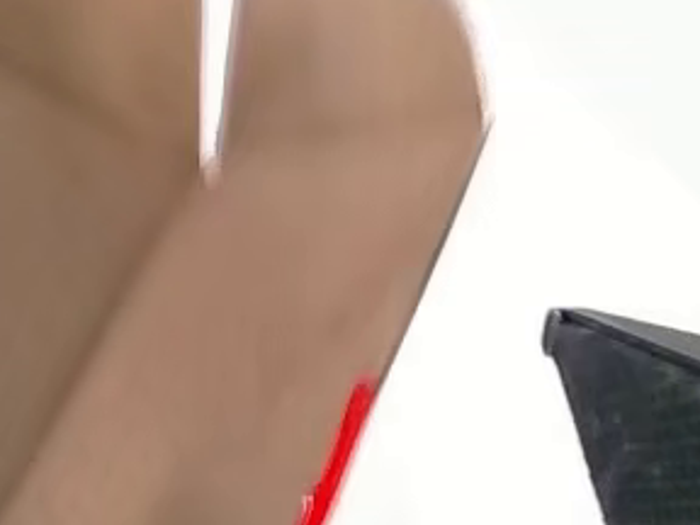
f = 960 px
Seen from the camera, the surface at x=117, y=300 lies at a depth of 199 mm.
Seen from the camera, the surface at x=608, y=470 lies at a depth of 97 mm.
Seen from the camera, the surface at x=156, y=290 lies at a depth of 200 mm.
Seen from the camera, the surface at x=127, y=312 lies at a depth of 198 mm.
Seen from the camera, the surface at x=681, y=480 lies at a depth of 84 mm.
